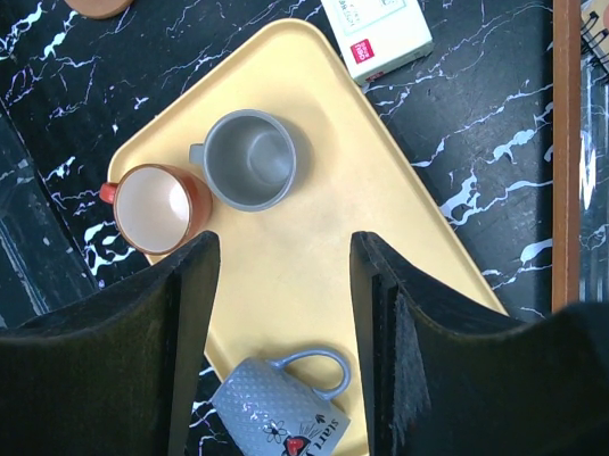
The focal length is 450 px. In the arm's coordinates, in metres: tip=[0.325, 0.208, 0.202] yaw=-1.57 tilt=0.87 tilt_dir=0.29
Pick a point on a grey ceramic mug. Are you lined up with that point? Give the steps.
Grey ceramic mug: at (276, 416)
Spot straight below the gripper: (370, 198)
Offset right in the image ≈ -0.054 m
Offset up in the image ≈ -0.147 m
Image right, in the arm's axes = (cos(yaw), sin(yaw)) = (cos(-1.57), sin(-1.57)) = (0.001, -1.000)
Image up, in the arm's axes = (-sin(yaw), cos(yaw)) = (1.000, 0.001)
Move = offset right * image right + offset up * image up = -0.054 * (0.001, -1.000) + (-0.147) * (1.000, 0.001) = (-0.147, 0.054) m
New position = tip + move = (0.325, 0.208) + (-0.147, 0.054) = (0.178, 0.262) m
Distance to move = sqrt((-0.147)^2 + 0.054^2) = 0.157 m
Lined up (within 0.02 m)? 0.157 >= 0.02, so no
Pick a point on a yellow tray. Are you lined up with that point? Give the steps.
Yellow tray: at (282, 295)
Spot straight below the gripper: (370, 198)
Offset right in the image ≈ -0.068 m
Offset up in the image ≈ -0.078 m
Image right, in the arm's axes = (cos(yaw), sin(yaw)) = (cos(-1.57), sin(-1.57)) = (0.001, -1.000)
Image up, in the arm's axes = (-sin(yaw), cos(yaw)) = (1.000, 0.001)
Move = offset right * image right + offset up * image up = -0.068 * (0.001, -1.000) + (-0.078) * (1.000, 0.001) = (-0.078, 0.068) m
New position = tip + move = (0.325, 0.208) + (-0.078, 0.068) = (0.247, 0.276) m
Distance to move = sqrt((-0.078)^2 + 0.068^2) = 0.103 m
Lined up (within 0.02 m)? 0.103 >= 0.02, so no
